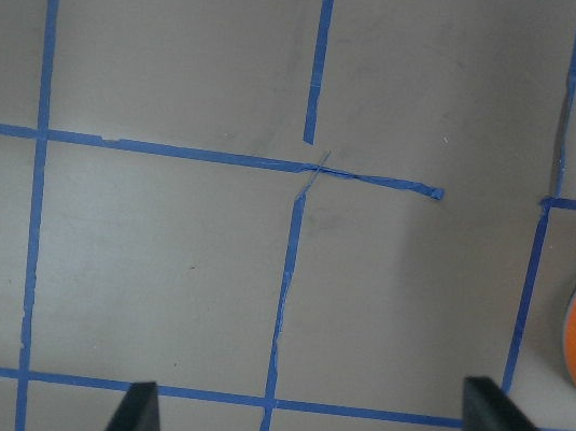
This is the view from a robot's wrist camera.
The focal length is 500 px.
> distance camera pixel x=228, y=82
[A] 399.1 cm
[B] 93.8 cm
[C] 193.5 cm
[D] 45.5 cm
[D] 45.5 cm
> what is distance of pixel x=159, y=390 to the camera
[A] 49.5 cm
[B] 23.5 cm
[A] 49.5 cm
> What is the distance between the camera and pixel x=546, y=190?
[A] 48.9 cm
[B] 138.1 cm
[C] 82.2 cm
[A] 48.9 cm
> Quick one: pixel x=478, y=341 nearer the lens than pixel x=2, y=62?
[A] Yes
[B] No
[B] No
